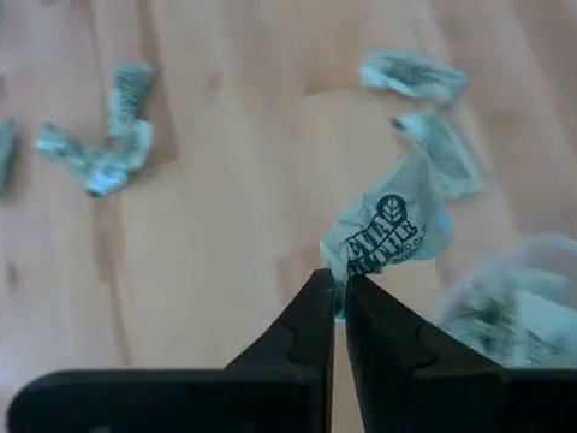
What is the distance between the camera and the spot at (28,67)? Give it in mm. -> Estimated at 292 mm.
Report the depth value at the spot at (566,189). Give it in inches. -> It's 7.9 in away.
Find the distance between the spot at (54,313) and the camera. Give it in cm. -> Around 24.7 cm.
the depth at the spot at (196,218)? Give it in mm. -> The depth is 241 mm.
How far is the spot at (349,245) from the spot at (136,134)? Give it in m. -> Straight line: 0.188 m.
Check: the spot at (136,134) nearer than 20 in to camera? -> Yes.
